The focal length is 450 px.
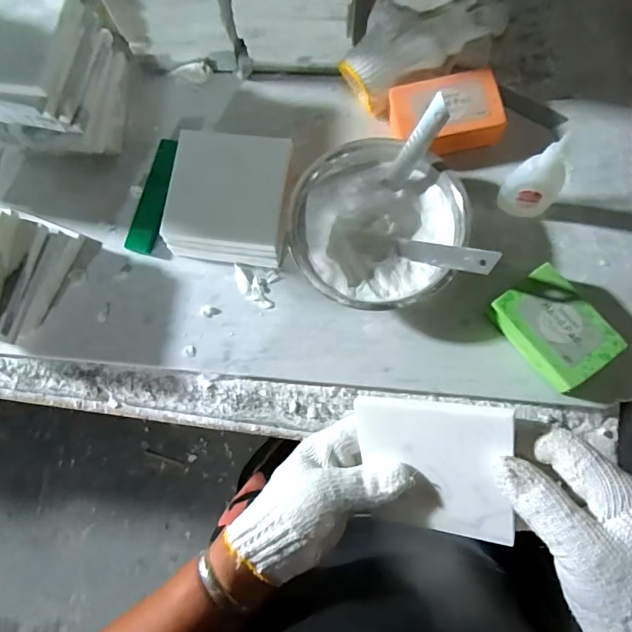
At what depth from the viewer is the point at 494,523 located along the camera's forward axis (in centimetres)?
28.2

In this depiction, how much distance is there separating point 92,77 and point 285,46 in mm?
175

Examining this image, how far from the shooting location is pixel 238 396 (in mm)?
406

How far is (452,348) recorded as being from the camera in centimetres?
39.5

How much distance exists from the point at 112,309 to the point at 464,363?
1.066 ft

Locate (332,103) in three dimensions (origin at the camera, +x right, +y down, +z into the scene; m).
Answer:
(0.016, -0.203, 0.463)

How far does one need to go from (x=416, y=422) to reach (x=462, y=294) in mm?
163

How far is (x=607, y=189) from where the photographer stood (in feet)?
1.378

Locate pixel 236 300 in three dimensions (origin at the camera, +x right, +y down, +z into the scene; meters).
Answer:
(-0.073, -0.012, 0.418)

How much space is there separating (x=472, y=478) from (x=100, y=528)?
3.877 feet

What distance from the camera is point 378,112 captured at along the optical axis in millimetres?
449

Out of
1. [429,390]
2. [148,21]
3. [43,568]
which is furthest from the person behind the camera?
[43,568]

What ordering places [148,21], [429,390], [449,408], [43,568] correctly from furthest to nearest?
[43,568] > [148,21] > [429,390] > [449,408]

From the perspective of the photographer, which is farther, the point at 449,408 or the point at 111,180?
the point at 111,180

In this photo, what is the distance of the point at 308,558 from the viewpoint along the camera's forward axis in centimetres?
29.4

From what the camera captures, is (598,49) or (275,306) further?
(598,49)

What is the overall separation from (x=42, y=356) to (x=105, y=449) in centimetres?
84.8

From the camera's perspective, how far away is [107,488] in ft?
3.791

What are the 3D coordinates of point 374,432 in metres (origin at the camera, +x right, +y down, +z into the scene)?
(0.040, 0.080, 0.299)

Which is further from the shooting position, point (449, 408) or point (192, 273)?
point (192, 273)

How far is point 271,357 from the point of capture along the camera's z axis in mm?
404

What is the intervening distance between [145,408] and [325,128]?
0.316 metres

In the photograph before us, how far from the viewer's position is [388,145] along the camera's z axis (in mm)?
417
